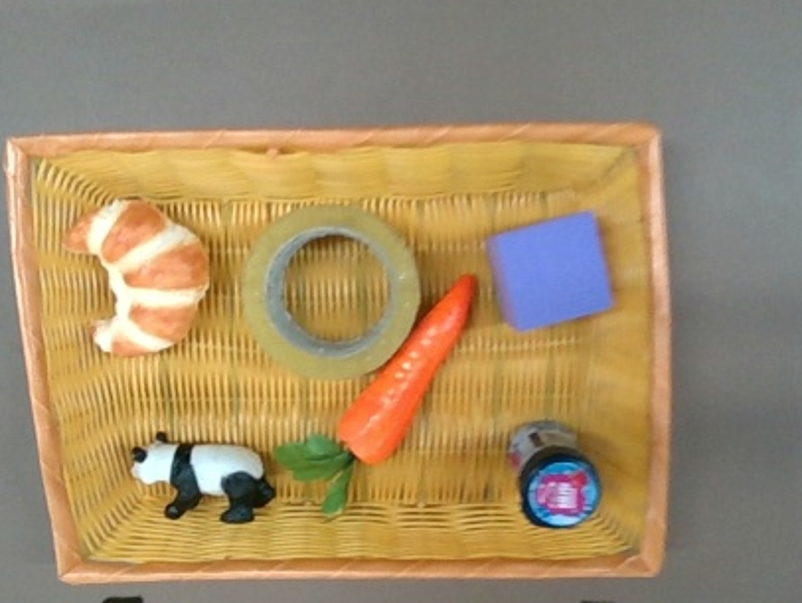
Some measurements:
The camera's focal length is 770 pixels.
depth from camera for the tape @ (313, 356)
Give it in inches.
19.1
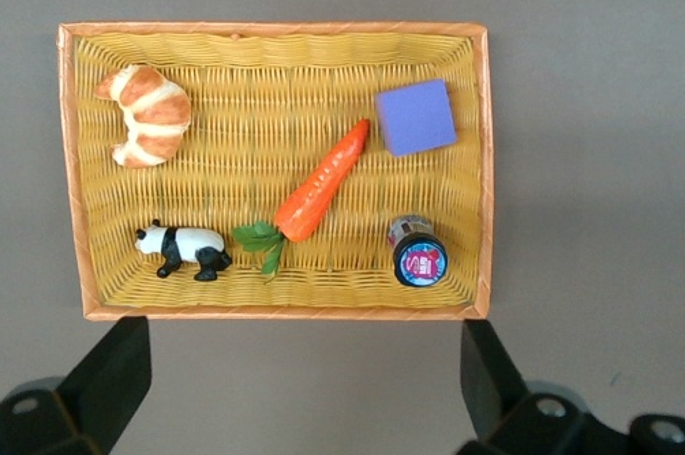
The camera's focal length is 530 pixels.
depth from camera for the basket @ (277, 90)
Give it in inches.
21.4
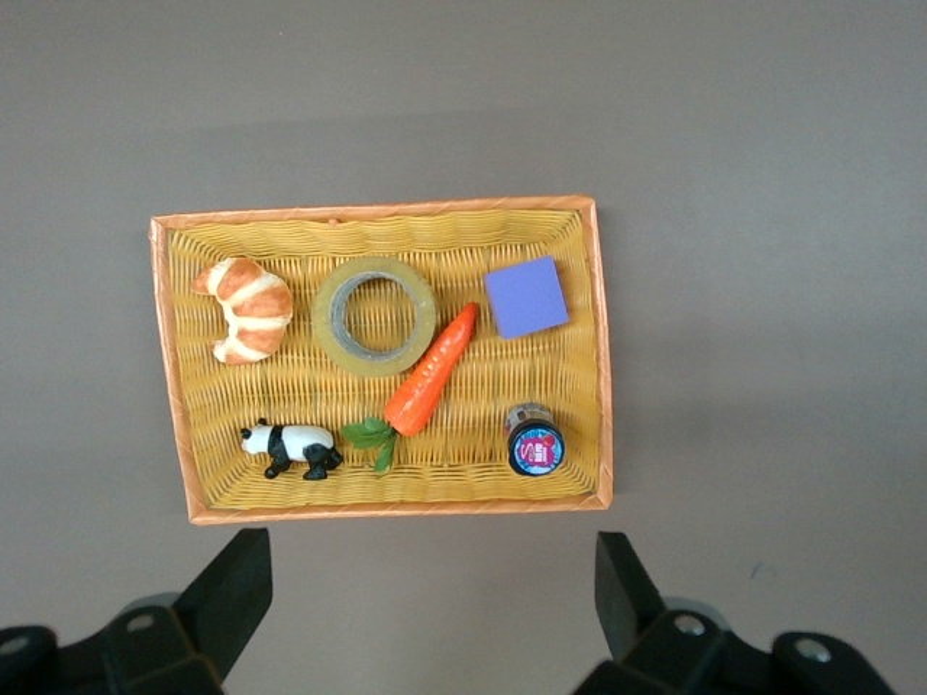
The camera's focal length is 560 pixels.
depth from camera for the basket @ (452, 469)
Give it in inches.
22.2
